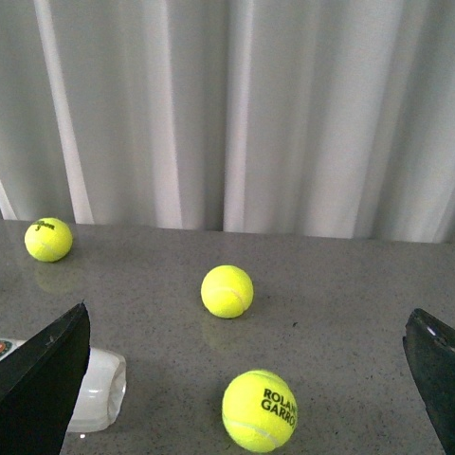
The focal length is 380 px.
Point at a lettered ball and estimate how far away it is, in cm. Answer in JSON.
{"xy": [48, 237], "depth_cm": 57.1}
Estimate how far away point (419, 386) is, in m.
0.093
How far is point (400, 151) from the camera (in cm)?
63.0
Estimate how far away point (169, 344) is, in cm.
46.0
